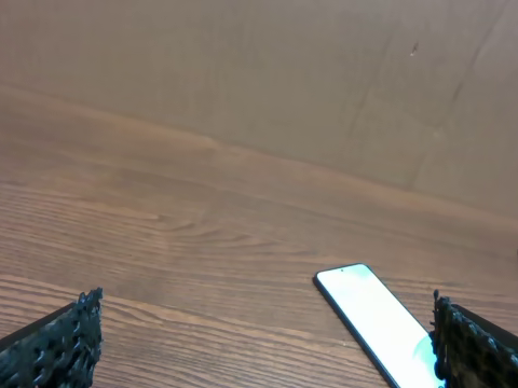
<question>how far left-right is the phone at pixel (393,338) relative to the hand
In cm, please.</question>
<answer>right: 11.4</answer>
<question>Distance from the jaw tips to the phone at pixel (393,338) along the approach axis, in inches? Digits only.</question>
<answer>6.3</answer>
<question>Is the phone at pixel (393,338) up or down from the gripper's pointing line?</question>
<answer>down</answer>
